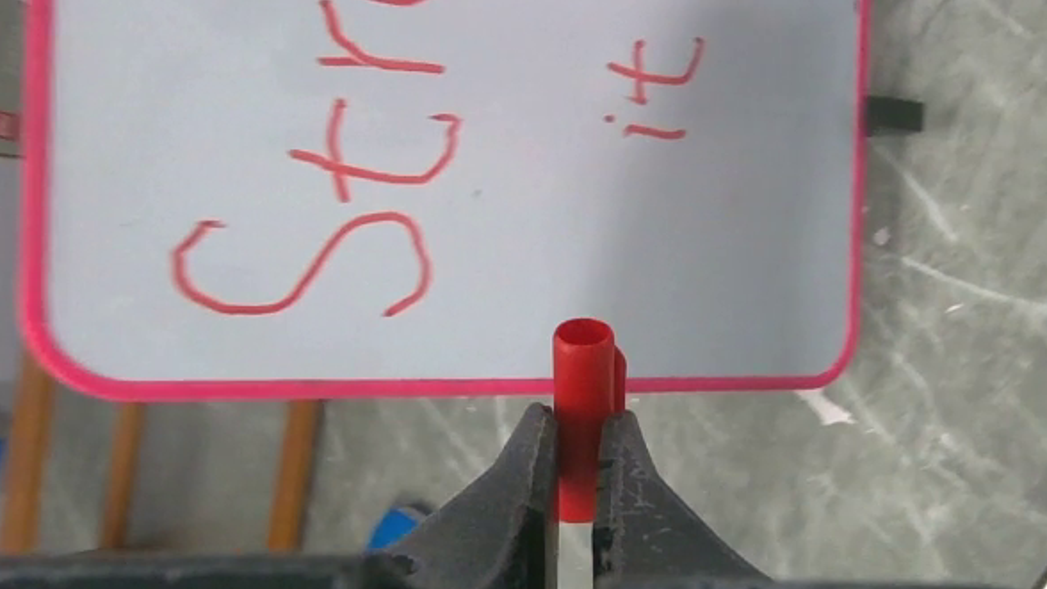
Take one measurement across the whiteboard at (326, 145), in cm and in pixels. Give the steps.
Real span: about 29.8 cm
Endpoints: (29, 145), (862, 145)
Span in pixels = 862 - 29 = 833 px
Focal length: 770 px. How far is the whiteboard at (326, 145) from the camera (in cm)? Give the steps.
Distance = focal length * real span / span in pixels = 770 * 29.8 / 833 = 27.5 cm
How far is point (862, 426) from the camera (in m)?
0.37
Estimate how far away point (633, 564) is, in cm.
7.4
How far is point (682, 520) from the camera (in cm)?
8.8
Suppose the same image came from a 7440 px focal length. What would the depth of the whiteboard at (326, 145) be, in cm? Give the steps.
Distance = focal length * real span / span in pixels = 7440 * 29.8 / 833 = 266.2 cm
